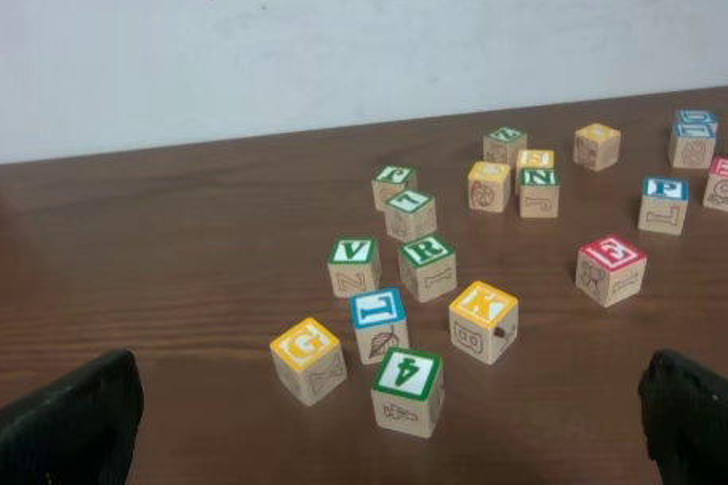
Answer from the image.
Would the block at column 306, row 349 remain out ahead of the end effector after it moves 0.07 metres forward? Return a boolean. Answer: True
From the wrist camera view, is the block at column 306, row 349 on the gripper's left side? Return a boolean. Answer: True
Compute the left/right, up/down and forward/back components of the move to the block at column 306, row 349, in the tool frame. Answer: Left 0.044 metres / down 0.129 metres / forward 0.149 metres
